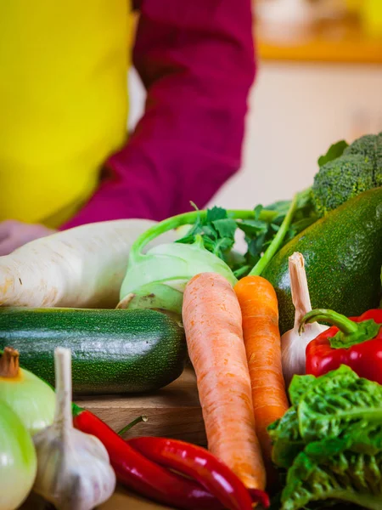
[request] What would you say the width of the carrot seen at (x=223, y=375) is (millimeters)? Just the number.
[reply] 37
[request] Edge to edge, how wide is the red chili pepper seen at (x=145, y=470) (millimeters)? Just the number.
[reply] 22
[request] Which sits closer to the camera, the broccoli floret seen at (x=341, y=182) or the red chili pepper seen at (x=145, y=470), in this frame?
[reply] red chili pepper
